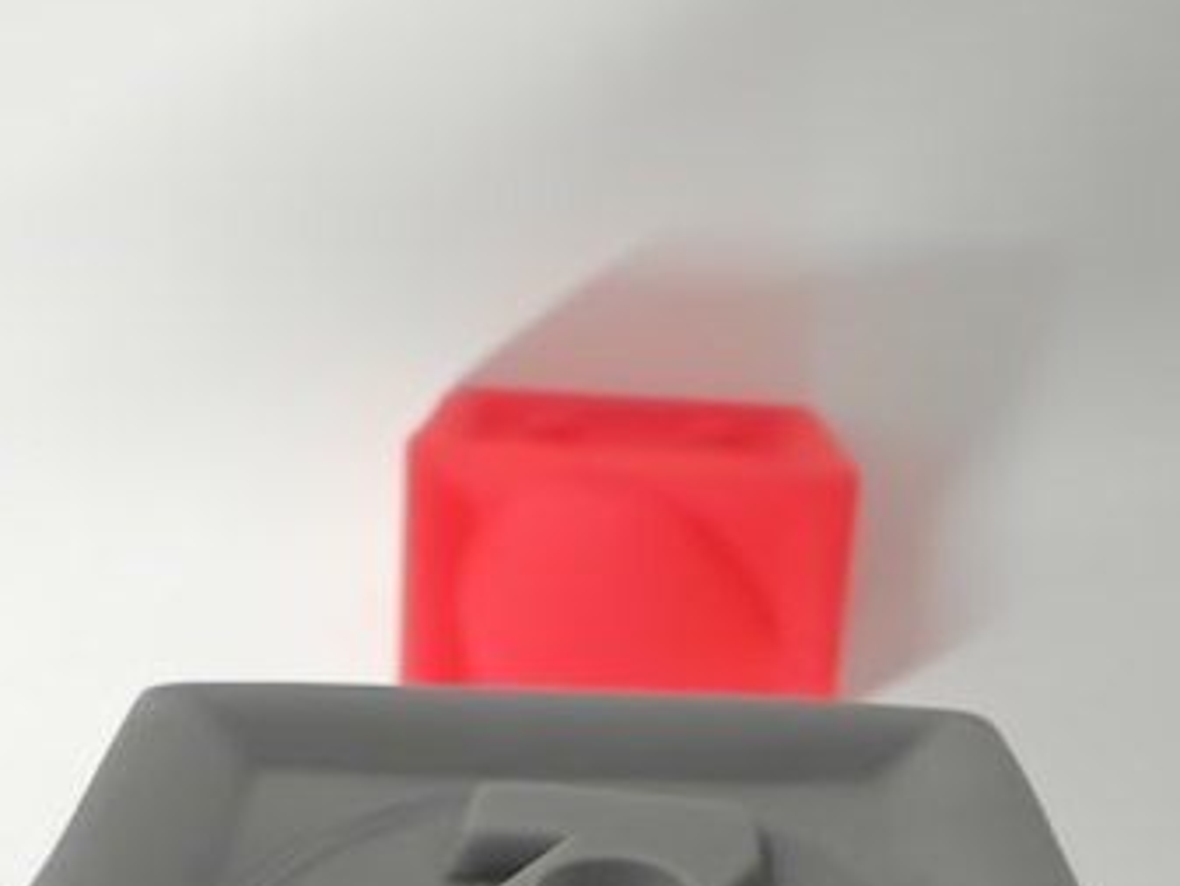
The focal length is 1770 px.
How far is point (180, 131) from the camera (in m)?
0.247
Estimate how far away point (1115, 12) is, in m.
0.241
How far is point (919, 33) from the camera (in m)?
0.242
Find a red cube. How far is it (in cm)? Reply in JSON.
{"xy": [593, 537], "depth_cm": 21.1}
